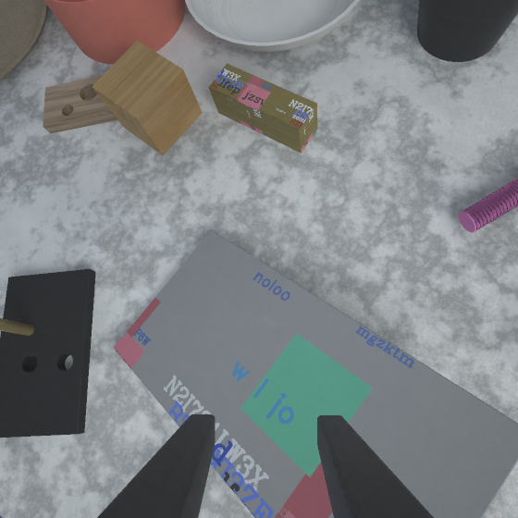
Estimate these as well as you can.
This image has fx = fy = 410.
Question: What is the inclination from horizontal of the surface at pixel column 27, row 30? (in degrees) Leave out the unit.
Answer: 0

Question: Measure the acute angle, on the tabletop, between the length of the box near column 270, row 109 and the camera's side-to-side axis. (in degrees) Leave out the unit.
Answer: 34

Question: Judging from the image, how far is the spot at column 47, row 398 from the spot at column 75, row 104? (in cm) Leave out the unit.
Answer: 23.6

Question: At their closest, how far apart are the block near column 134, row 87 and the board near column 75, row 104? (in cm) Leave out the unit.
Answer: 0.9

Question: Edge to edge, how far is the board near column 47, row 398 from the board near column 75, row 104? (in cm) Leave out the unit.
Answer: 13.0

